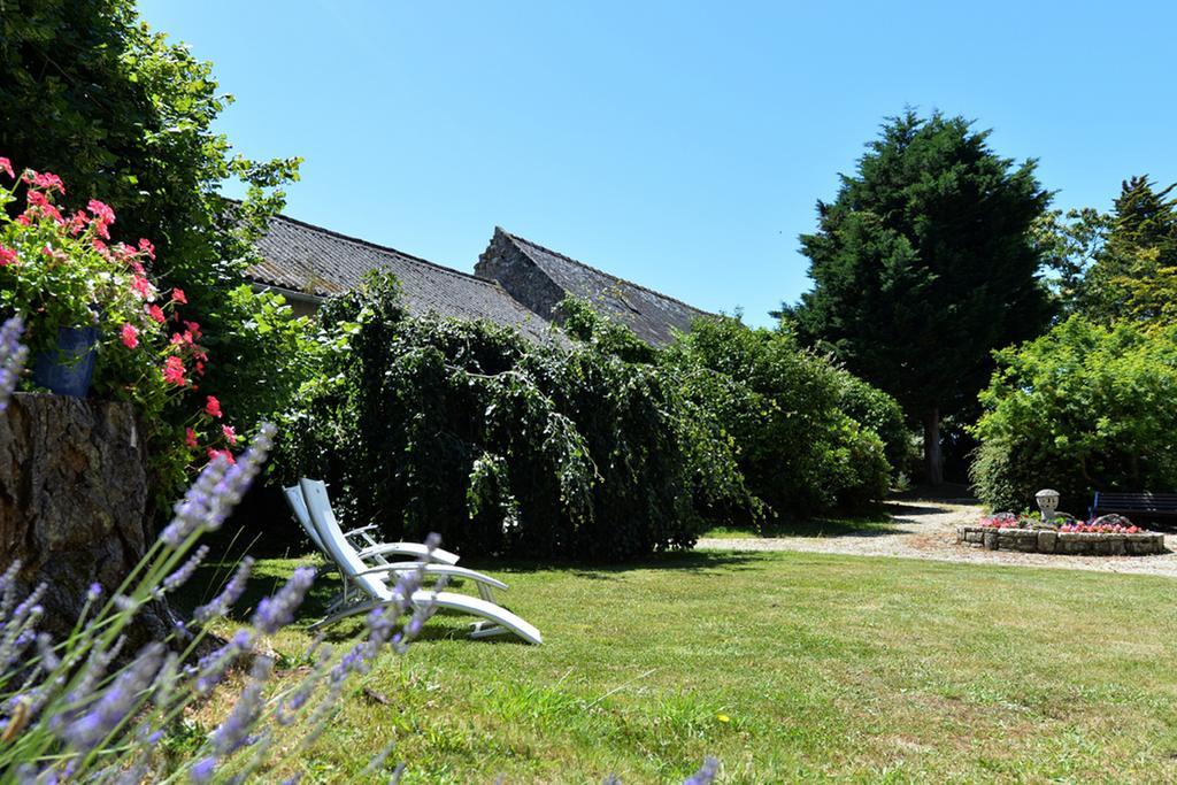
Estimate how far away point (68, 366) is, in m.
3.359
